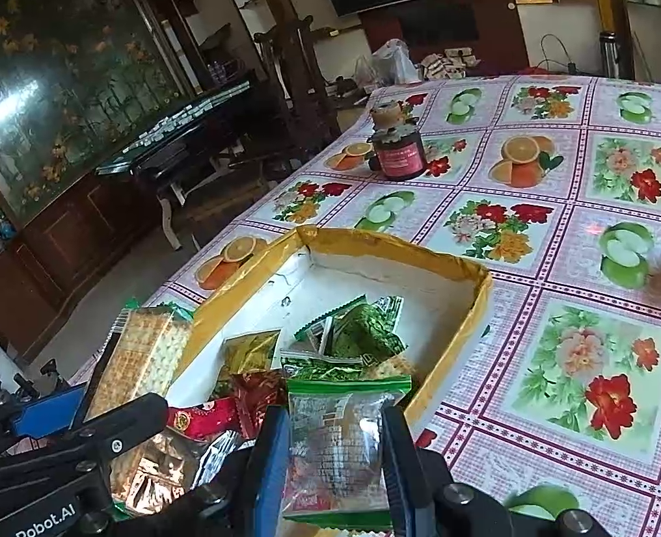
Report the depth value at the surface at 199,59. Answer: Approximately 301.3cm
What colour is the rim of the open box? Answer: Yellow-gold
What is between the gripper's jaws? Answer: A clear packet with green ends
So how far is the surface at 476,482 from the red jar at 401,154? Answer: Approximately 35.5cm
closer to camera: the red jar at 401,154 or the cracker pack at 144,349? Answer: The cracker pack
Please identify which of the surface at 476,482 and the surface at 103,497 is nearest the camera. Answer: The surface at 103,497
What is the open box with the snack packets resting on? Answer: A table with a patterned tablecloth
